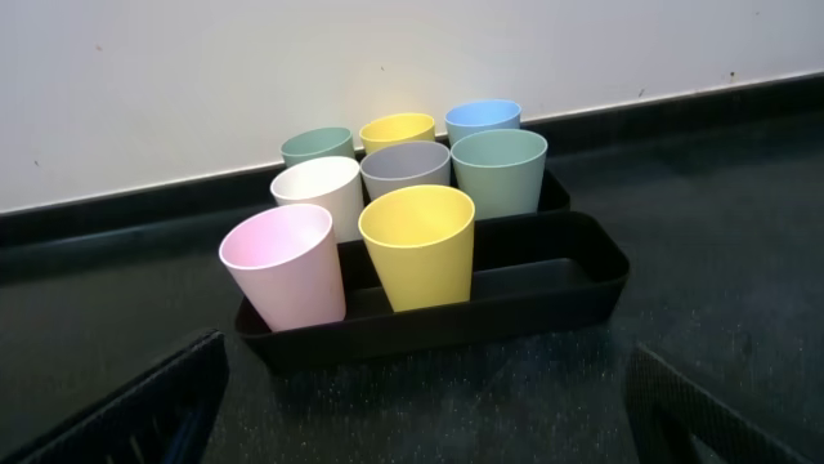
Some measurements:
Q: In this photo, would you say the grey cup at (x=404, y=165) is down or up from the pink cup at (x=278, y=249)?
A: Up.
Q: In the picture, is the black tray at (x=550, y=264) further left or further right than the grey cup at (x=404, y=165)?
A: Right.
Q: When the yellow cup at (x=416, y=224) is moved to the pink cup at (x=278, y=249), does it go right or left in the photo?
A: Left.
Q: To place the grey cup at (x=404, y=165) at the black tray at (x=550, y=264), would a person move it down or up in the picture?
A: Down.
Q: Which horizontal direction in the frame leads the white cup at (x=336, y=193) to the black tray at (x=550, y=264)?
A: Right.
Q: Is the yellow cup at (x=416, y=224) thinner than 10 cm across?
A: Yes.
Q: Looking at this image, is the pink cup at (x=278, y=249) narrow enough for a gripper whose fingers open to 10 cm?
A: Yes.
